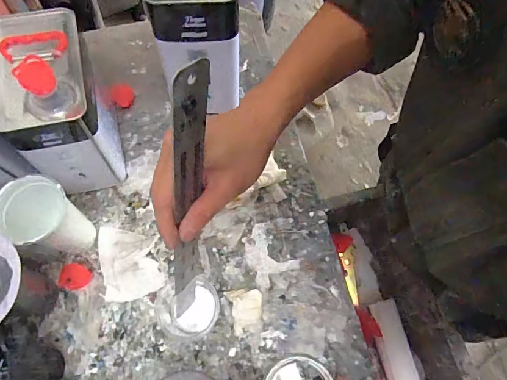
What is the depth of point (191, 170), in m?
0.31
